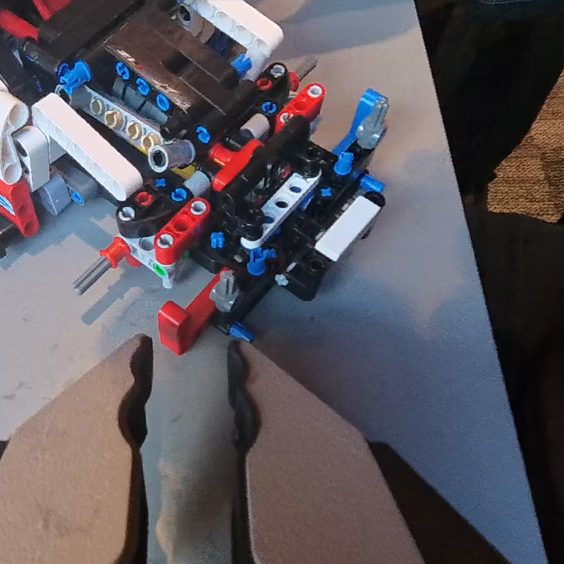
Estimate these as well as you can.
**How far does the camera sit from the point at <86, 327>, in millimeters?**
168

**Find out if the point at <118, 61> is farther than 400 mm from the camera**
No

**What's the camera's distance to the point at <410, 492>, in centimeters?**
8.3

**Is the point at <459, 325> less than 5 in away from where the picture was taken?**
No

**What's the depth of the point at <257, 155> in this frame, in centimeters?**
16.9

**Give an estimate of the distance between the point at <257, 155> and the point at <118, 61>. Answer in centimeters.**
5.0

